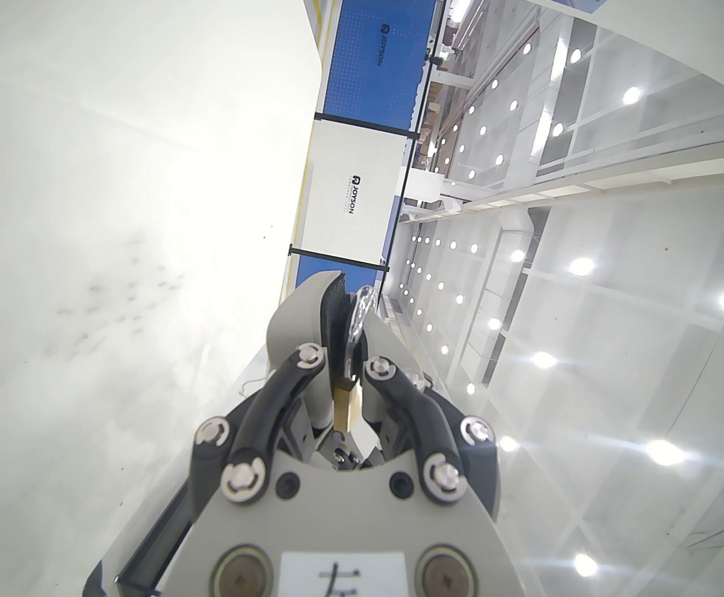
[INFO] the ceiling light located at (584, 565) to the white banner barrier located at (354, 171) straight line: 5506mm
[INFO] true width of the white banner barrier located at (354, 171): 864mm
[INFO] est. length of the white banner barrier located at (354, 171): 1282mm
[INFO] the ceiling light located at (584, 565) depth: 2968mm
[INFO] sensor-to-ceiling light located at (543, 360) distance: 4140mm
